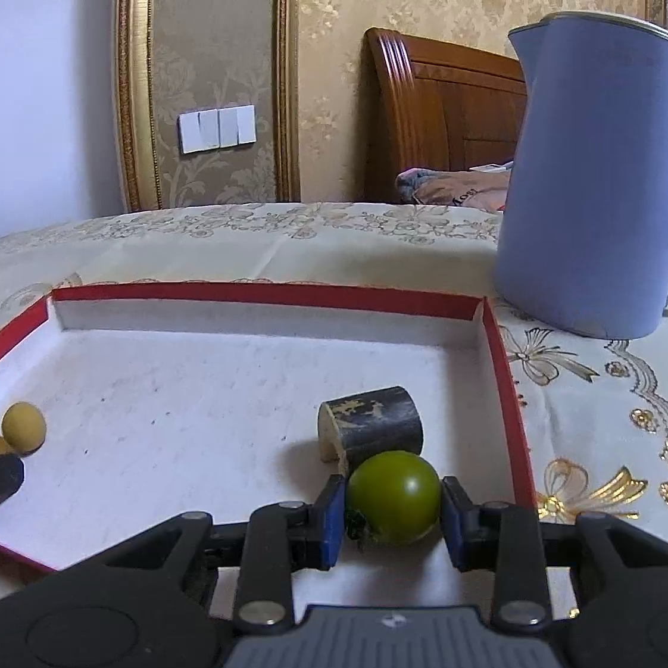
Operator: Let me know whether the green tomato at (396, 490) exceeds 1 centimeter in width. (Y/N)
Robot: Y.
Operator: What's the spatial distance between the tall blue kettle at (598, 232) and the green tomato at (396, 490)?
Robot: Roughly 23.1 centimeters.
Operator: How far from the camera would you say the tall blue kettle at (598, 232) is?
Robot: Roughly 26.2 centimeters.
